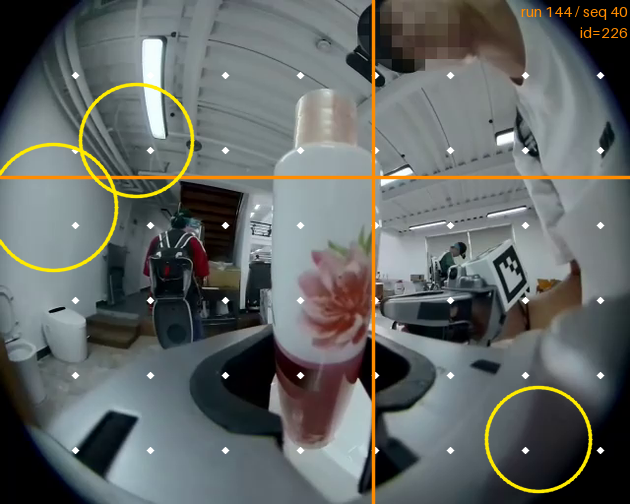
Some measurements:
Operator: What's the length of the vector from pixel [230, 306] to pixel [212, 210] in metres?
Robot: 2.18
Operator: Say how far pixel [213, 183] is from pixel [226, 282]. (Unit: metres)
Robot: 1.85
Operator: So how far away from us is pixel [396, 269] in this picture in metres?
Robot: 5.63
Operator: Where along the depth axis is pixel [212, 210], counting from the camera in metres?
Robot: 2.95
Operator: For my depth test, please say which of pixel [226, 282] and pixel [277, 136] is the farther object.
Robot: pixel [226, 282]
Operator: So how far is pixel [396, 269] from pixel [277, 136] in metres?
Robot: 5.97
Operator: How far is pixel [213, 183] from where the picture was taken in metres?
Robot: 2.32
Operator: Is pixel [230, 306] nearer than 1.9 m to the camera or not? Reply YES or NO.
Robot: NO
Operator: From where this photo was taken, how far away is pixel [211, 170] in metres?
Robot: 2.18
